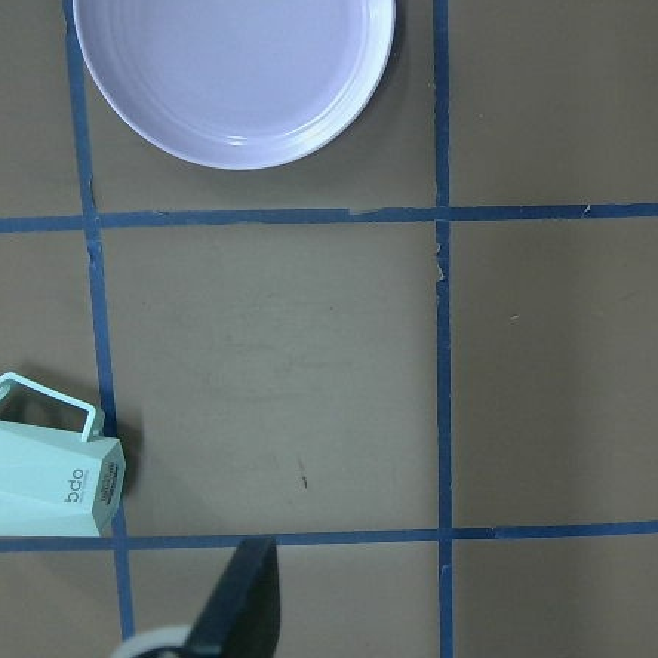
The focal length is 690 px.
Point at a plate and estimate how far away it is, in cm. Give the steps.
Location: (239, 57)
Opposite edges: (85, 58), (387, 58)
Size in the image = 387 - 85 = 302 px
Physical size ~ 19.3 cm
Distance = focal length * physical size / size in the image = 690 * 19.3 / 302 = 44.1 cm
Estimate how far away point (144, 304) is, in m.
0.481
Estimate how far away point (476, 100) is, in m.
0.466
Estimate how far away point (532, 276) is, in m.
0.486
